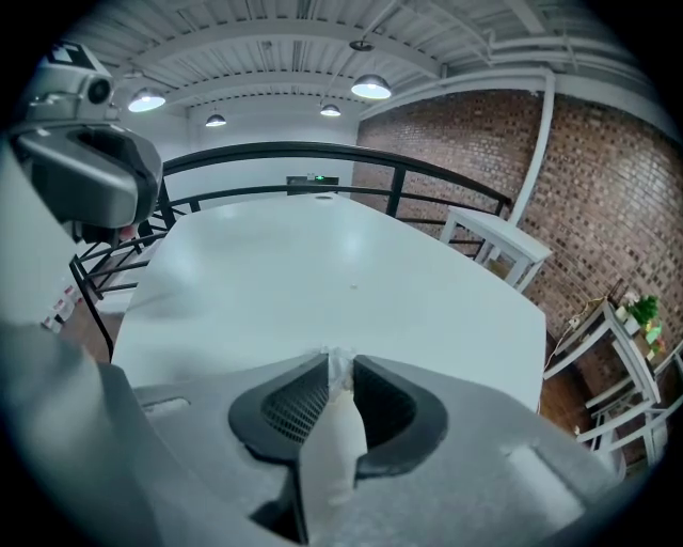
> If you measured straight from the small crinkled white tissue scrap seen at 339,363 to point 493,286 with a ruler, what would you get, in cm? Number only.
31
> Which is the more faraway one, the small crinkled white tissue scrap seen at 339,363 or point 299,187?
point 299,187
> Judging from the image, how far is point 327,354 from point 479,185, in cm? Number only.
173
